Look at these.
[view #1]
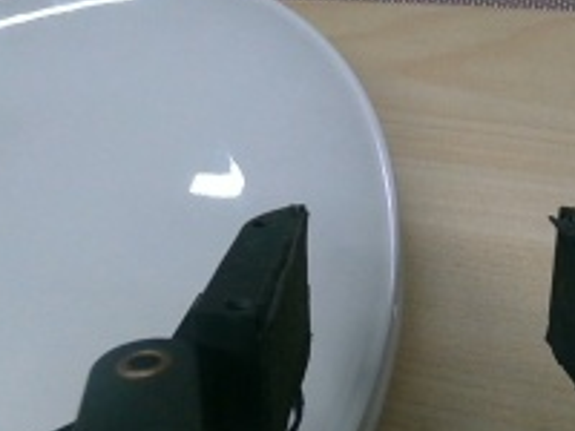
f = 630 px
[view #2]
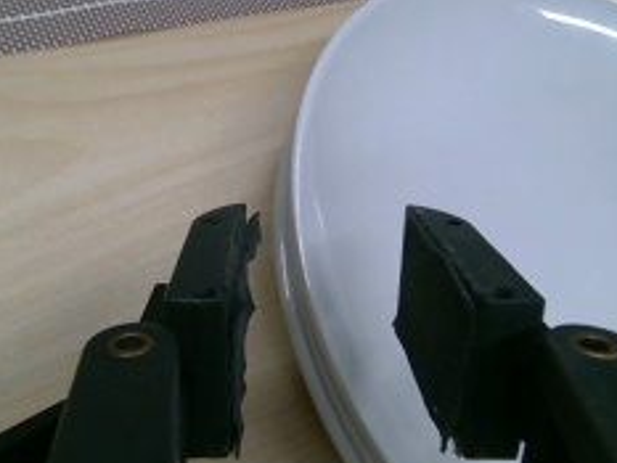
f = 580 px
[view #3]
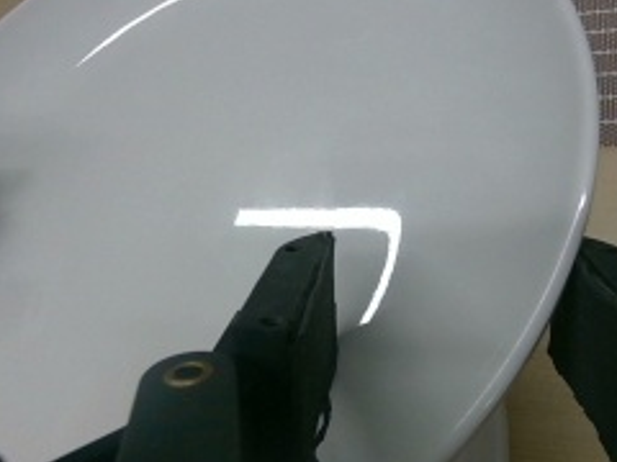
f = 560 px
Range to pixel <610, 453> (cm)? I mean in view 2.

Around 5.5 cm

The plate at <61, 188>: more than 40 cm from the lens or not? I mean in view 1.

No

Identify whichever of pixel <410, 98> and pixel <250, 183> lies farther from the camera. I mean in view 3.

Pixel <250, 183>

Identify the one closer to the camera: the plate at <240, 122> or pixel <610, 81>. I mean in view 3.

The plate at <240, 122>

